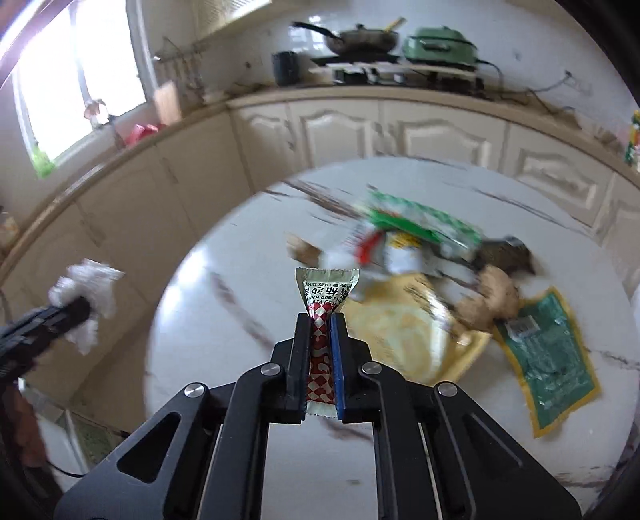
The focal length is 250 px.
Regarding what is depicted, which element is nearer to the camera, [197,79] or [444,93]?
[444,93]

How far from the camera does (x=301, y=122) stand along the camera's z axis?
3.002ft

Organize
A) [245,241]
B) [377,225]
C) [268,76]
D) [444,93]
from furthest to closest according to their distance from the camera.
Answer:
[268,76], [444,93], [245,241], [377,225]

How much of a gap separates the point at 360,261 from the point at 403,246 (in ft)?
0.142

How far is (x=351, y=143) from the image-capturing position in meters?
0.858

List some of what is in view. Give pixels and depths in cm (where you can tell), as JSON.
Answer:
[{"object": "table", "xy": [224, 303], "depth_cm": 21.7}, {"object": "yellow bag", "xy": [404, 336], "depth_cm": 15.5}, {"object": "green-and-yellow packet", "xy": [551, 352]}, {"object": "small red-and-white checkered sachet", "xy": [322, 315]}, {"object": "green wrapper", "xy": [420, 223], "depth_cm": 22.6}]

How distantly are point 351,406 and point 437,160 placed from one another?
43.5 cm

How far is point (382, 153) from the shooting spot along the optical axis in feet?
2.660

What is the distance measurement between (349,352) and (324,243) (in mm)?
180

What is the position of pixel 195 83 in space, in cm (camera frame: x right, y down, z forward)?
(-86.5, -125.2, 129.4)

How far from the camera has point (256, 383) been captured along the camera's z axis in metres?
0.068

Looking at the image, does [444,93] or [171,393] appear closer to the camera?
[171,393]

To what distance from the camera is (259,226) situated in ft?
0.975

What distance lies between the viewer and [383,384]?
0.067m

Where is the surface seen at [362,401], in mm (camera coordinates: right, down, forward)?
(14, 43, 65)

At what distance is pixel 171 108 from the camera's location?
99.8 cm

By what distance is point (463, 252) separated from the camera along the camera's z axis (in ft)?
0.664

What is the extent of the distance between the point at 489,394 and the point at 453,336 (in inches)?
2.18
